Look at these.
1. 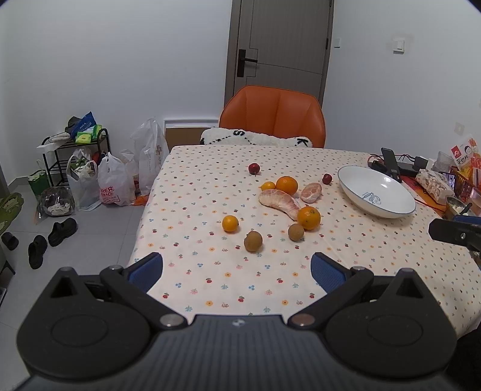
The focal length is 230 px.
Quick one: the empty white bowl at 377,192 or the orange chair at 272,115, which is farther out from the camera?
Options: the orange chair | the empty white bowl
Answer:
the orange chair
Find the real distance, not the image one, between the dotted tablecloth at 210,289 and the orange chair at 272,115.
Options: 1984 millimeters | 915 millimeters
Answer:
915 millimeters
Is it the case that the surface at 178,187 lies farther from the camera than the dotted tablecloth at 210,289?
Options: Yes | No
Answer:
Yes
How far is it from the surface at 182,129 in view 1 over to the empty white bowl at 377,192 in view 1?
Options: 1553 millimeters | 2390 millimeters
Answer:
1553 millimeters
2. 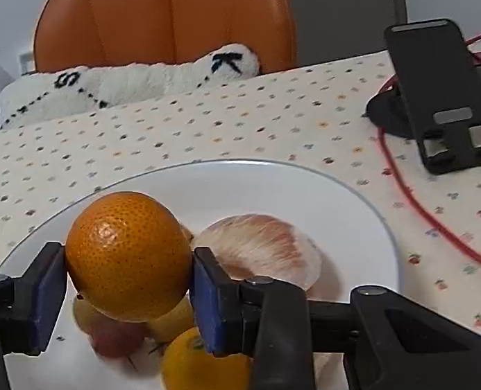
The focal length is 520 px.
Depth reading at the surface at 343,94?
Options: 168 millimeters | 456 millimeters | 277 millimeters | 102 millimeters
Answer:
456 millimeters
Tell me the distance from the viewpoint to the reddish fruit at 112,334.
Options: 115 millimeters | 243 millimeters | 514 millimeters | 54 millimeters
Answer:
243 millimeters
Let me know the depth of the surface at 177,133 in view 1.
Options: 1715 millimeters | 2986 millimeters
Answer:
1715 millimeters
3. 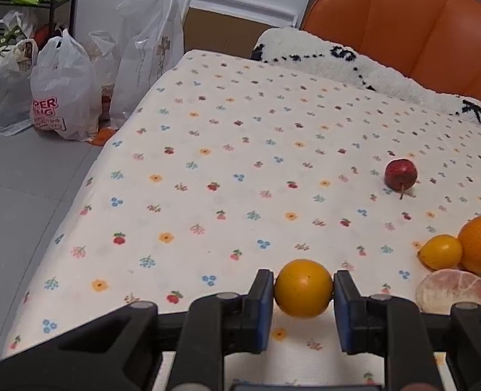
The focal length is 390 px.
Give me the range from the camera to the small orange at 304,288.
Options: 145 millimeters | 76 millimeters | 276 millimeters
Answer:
145 millimeters
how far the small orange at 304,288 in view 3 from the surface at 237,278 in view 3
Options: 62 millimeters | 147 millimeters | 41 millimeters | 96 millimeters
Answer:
62 millimeters
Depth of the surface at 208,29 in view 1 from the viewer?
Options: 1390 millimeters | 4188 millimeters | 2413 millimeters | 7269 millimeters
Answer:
1390 millimeters
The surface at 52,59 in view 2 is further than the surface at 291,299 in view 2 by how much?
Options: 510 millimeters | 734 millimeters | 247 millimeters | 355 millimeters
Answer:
734 millimeters
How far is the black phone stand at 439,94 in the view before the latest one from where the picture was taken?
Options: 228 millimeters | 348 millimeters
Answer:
348 millimeters
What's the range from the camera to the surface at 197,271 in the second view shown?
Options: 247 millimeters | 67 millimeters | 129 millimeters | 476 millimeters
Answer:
129 millimeters
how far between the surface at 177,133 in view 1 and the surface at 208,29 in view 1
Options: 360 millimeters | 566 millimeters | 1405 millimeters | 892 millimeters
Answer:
892 millimeters
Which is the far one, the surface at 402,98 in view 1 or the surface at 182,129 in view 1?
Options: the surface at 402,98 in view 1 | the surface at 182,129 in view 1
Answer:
the surface at 182,129 in view 1
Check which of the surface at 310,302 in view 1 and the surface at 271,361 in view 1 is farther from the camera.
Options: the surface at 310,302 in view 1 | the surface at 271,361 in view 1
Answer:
the surface at 310,302 in view 1
